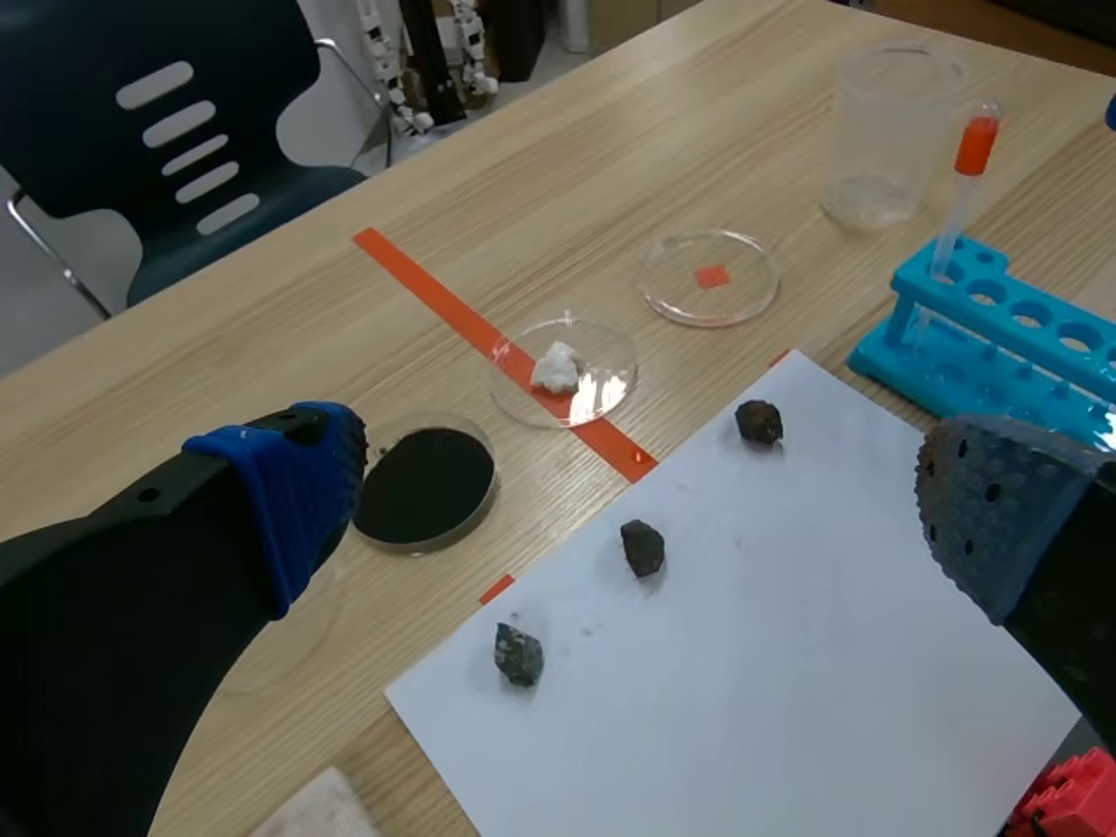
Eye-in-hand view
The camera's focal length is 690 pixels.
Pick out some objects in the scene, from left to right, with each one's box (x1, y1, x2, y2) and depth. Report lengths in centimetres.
black chair: [0, 0, 380, 317], 93.3 cm
petri dish: [220, 553, 342, 694], 33.6 cm
petri dish: [354, 413, 499, 556], 38.4 cm
white paper sheet: [387, 354, 1078, 837], 31.2 cm
petri dish: [490, 312, 638, 429], 42.2 cm
dark rock: [493, 623, 544, 687], 30.2 cm
white cotton piece: [530, 342, 582, 394], 40.9 cm
dark rock: [621, 520, 664, 579], 33.0 cm
petri dish: [638, 230, 779, 328], 46.5 cm
red plastic block: [694, 265, 731, 289], 46.4 cm
dark rock: [736, 401, 783, 445], 36.7 cm
clear plastic beaker: [823, 42, 968, 228], 40.8 cm
blue test tube rack: [849, 239, 1116, 448], 37.4 cm

